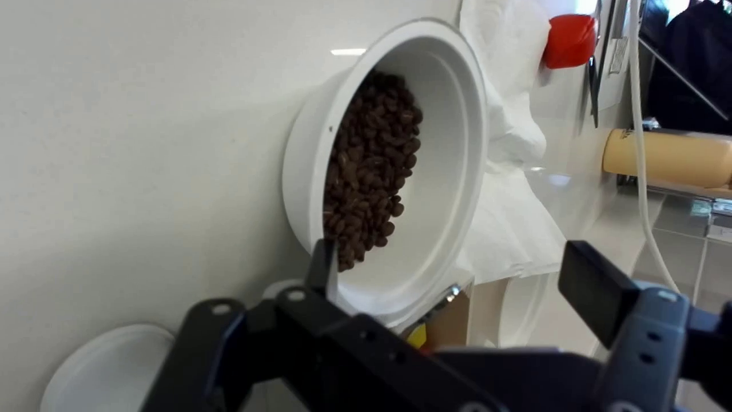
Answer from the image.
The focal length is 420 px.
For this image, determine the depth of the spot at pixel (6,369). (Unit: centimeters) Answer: 14.0 cm from the camera.
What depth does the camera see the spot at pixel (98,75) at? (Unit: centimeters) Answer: The depth is 14.1 cm.
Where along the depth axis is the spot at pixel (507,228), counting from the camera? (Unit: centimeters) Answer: It's 34.4 cm away.
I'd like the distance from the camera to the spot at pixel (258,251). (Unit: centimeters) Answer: The spot at pixel (258,251) sits about 21.2 cm away.
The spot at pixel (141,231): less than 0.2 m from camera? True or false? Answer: True
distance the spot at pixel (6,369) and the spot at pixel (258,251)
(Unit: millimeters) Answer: roughly 102 mm
